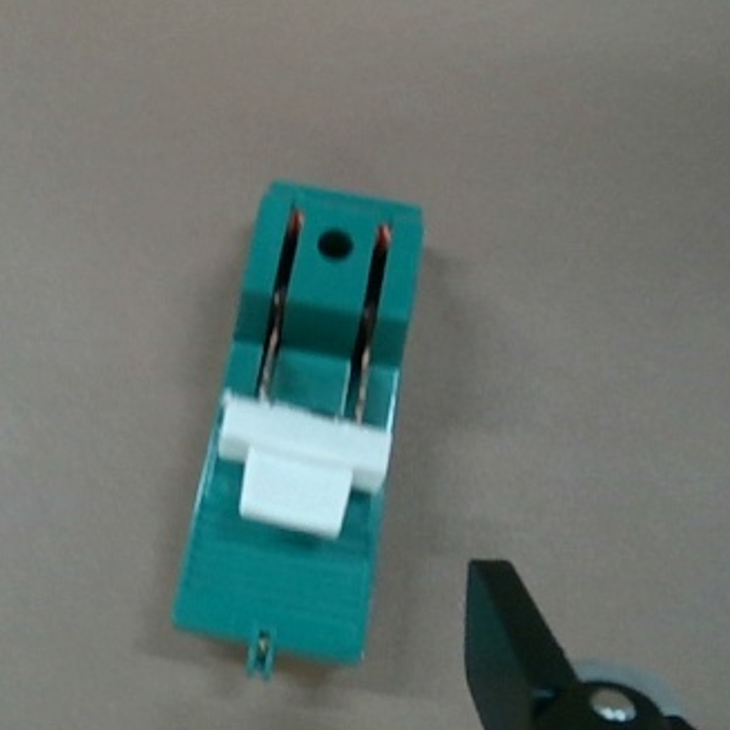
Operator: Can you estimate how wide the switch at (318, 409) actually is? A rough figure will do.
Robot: 4 centimeters
